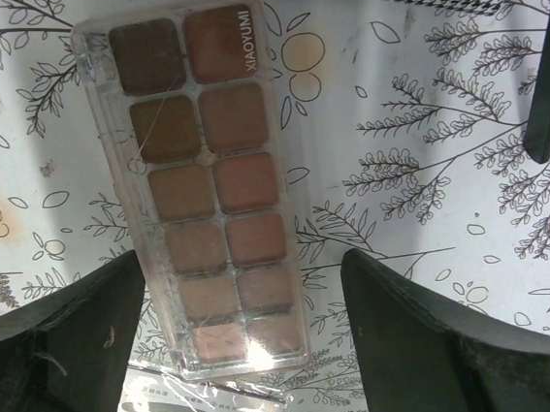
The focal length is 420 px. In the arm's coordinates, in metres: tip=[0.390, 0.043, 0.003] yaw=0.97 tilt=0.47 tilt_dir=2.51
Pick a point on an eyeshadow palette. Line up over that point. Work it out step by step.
Eyeshadow palette: pixel (173, 60)
Where the gripper would land: (242, 257)
Error right in the picture ≈ -0.018 m
Error up in the picture ≈ 0.067 m
Picture right, in the arm's axes = (cos(yaw), sin(yaw)) = (cos(0.97), sin(0.97)) = (0.565, 0.825)
Picture up, in the arm's axes = (-sin(yaw), cos(yaw)) = (-0.825, 0.565)
Move = error right * picture right + error up * picture up = -0.018 * (0.565, 0.825) + 0.067 * (-0.825, 0.565) = (-0.065, 0.023) m
New position = tip + move = (0.390, 0.043) + (-0.065, 0.023) = (0.325, 0.066) m
Distance to move = sqrt((-0.065)^2 + 0.023^2) = 0.069 m
Lined up already (within 0.02 m)? 0.069 >= 0.02, so no
